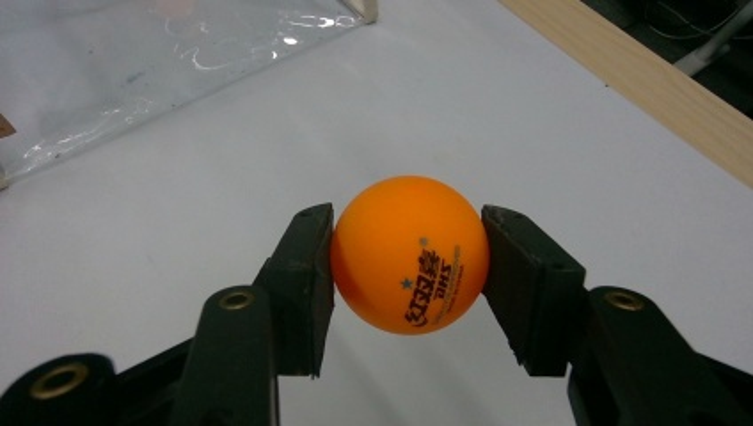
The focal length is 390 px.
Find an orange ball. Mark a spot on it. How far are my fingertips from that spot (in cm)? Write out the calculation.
Where the fingertips would meet: pixel (406, 234), depth ≈ 11.2 cm
Orange ball: pixel (409, 251), depth ≈ 6.9 cm
Forward = object depth - fingertip depth = 6.9 - 11.2 = -4.3 cm
Right of the fingertips ≈ -0.3 cm
Down from the fingertips ≈ 0.0 cm
Straight-line distance = √(forward² + right² + down²) = √((-4.3)² + (-0.3)² + 0.0²) = 4.3 cm
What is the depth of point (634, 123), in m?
0.254
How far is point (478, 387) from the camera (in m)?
0.172
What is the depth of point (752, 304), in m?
0.203
